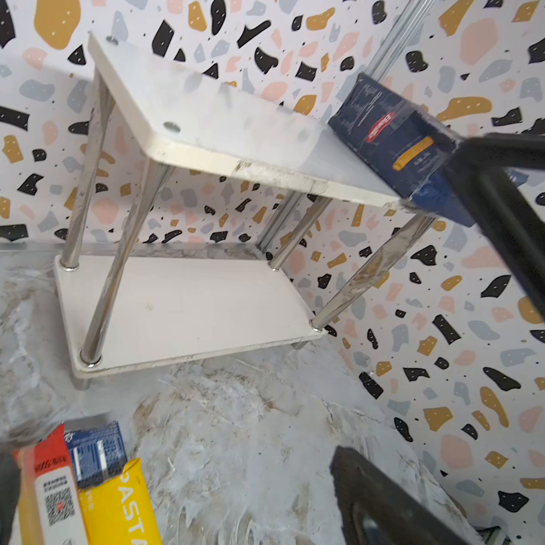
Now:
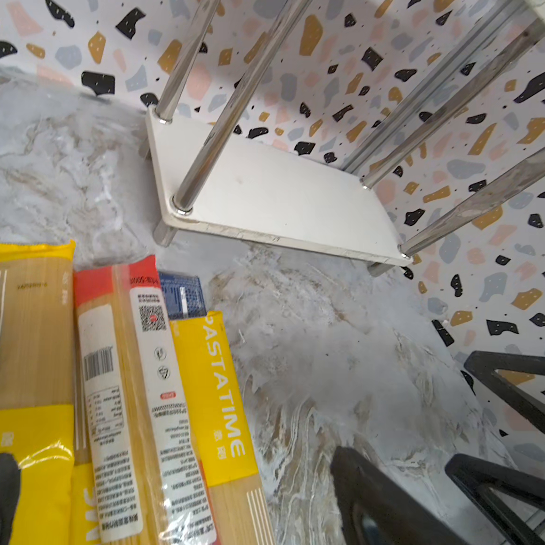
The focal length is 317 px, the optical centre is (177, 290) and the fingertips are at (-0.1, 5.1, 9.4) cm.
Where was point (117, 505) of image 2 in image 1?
out of view
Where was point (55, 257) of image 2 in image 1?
out of view
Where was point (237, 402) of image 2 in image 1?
out of view
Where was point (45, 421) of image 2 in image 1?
out of view
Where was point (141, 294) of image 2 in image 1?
[47, 481]
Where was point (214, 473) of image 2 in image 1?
out of view
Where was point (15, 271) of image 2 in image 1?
out of view
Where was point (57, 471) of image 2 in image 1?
out of view
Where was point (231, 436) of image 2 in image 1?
out of view
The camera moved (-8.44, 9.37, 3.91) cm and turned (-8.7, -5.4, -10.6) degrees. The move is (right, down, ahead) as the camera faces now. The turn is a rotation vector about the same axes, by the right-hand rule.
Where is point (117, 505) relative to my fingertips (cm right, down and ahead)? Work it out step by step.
In image 1: out of view, so can't triangulate
Depth by eye: about 21.9 cm
Right of the camera: about -4.2 cm
Down from the camera: about 13.9 cm
From the fingertips = (right, down, depth) - fingertips = (-4.2, 13.9, 21.9) - (-0.1, 5.1, 9.4) = (-4.1, 8.8, 12.5) cm
Would closing now pinch that exact spot? no
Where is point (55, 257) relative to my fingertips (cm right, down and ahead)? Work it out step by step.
In image 1: out of view, so can't triangulate
Depth by eye: about 30.3 cm
Right of the camera: about -11.7 cm
Down from the camera: about -3.0 cm
From the fingertips = (right, down, depth) - fingertips = (-11.7, -3.0, 30.3) - (-0.1, 5.1, 9.4) = (-11.6, -8.1, 20.9) cm
Would closing now pinch that exact spot? no
